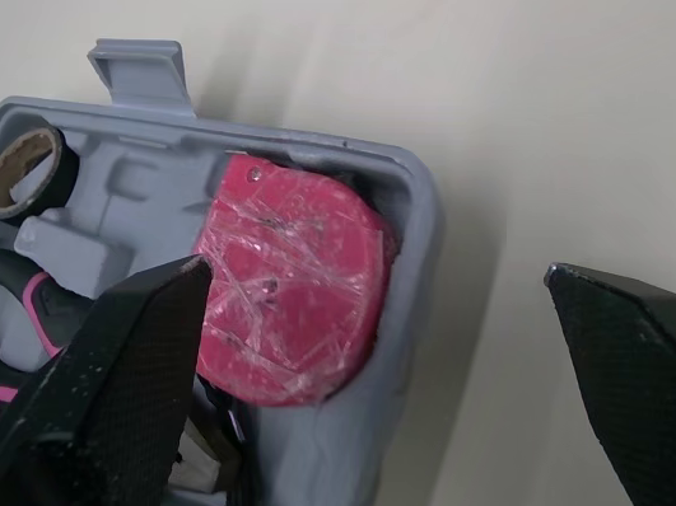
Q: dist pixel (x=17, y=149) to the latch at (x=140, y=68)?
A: Roughly 80 mm in a straight line.
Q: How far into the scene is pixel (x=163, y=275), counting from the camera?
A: I'd say 82 mm.
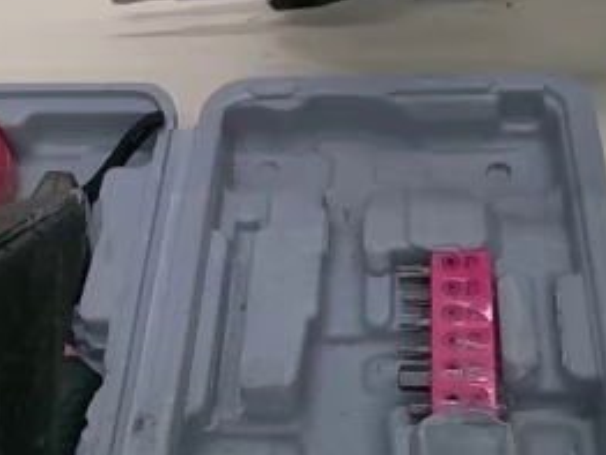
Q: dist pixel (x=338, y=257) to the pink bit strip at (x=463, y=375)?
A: Roughly 50 mm in a straight line.
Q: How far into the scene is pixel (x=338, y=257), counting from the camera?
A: I'd say 257 mm.
